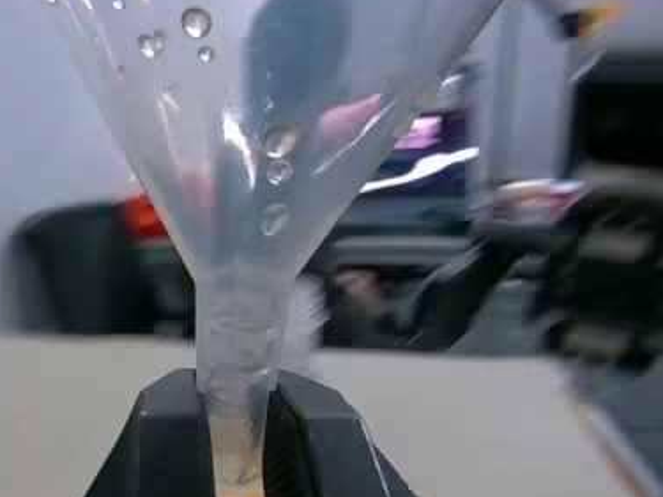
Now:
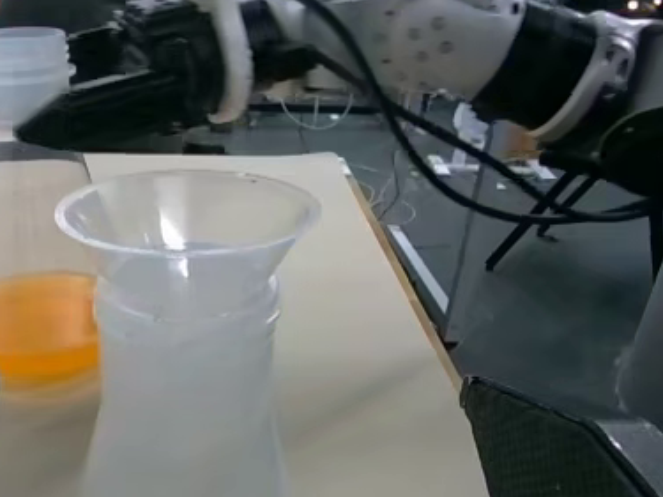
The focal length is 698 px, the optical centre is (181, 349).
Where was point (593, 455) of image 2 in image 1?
on the gripper
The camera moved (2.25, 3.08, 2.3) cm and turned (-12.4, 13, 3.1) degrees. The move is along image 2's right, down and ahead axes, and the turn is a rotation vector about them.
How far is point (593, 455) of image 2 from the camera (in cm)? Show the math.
Match in image 1: it moves with the camera, so can't triangulate
Depth ≈ 7.1 cm
